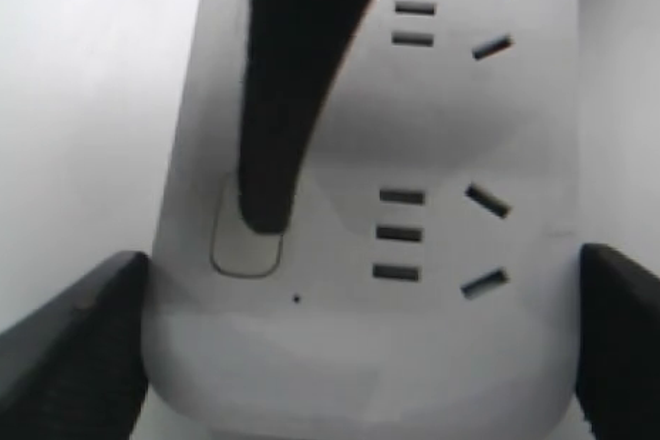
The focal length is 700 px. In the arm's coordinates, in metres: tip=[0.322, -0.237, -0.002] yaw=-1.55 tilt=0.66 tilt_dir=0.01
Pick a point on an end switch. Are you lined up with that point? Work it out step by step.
End switch: at (243, 251)
Where the gripper would land if lowered vertically: (364, 327)
Error right in the image ≈ -0.019 m
Error up in the image ≈ 0.010 m
Image right, in the arm's axes = (cos(yaw), sin(yaw)) = (cos(-1.55), sin(-1.55)) = (0.021, -1.000)
Image up, in the arm's axes = (-sin(yaw), cos(yaw)) = (1.000, 0.021)
Move = error right × image right + error up × image up = -0.019 × (0.021, -1.000) + 0.010 × (1.000, 0.021) = (0.010, 0.019) m
Goal = tip + move = (0.322, -0.237) + (0.010, 0.019) = (0.332, -0.218) m
Length of the move = √(0.010² + 0.019²) = 0.021 m
Lined up (within 0.02 m)? 0.021 ≥ 0.02, so no
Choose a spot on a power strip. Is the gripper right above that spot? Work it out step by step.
Power strip: at (470, 117)
Where the gripper would land if lowered vertically: (364, 327)
Error right in the image ≈ 0.017 m
Error up in the image ≈ 0.032 m
Image right, in the arm's axes = (cos(yaw), sin(yaw)) = (cos(-1.55), sin(-1.55)) = (0.021, -1.000)
Image up, in the arm's axes = (-sin(yaw), cos(yaw)) = (1.000, 0.021)
Move = error right × image right + error up × image up = 0.017 × (0.021, -1.000) + 0.032 × (1.000, 0.021) = (0.032, -0.016) m
Goal = tip + move = (0.322, -0.237) + (0.032, -0.016) = (0.354, -0.253) m
Length of the move = √(0.032² + (-0.016)²) = 0.036 m
Lined up (within 0.02 m)? 0.036 ≥ 0.02, so no
